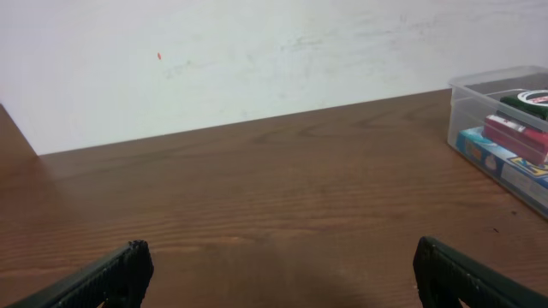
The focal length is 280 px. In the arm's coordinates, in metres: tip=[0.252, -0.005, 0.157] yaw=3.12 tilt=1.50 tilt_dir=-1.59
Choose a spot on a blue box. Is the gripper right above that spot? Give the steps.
Blue box: pixel (522, 176)
Spot straight below the gripper: below the picture
Error right in the picture ~ 0.265 m
Error up in the picture ~ 0.190 m
Picture right, in the arm's axes = (cos(yaw), sin(yaw)) = (cos(3.12), sin(3.12)) = (-1.000, 0.022)
Picture up, in the arm's axes = (-sin(yaw), cos(yaw)) = (-0.022, -1.000)
Move = error right * picture right + error up * picture up = 0.265 * (-1.000, 0.022) + 0.190 * (-0.022, -1.000) = (-0.269, -0.184) m
Goal = tip + move = (0.252, -0.005) + (-0.269, -0.184) = (-0.017, -0.189) m
Length of the move = sqrt((-0.269)**2 + (-0.184)**2) = 0.326 m
Lined up (within 0.02 m)? 0.326 >= 0.02, so no
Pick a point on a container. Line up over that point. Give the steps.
Container: pixel (497, 135)
Spot straight below the gripper: below the picture
Error right in the picture ~ 0.269 m
Error up in the picture ~ 0.246 m
Picture right, in the arm's axes = (cos(yaw), sin(yaw)) = (cos(3.12), sin(3.12)) = (-1.000, 0.022)
Picture up, in the arm's axes = (-sin(yaw), cos(yaw)) = (-0.022, -1.000)
Move = error right * picture right + error up * picture up = 0.269 * (-1.000, 0.022) + 0.246 * (-0.022, -1.000) = (-0.274, -0.240) m
Goal = tip + move = (0.252, -0.005) + (-0.274, -0.240) = (-0.022, -0.245) m
Length of the move = sqrt((-0.274)**2 + (-0.240)**2) = 0.364 m
Lined up to begin with (within 0.02 m)? 0.364 >= 0.02, so no
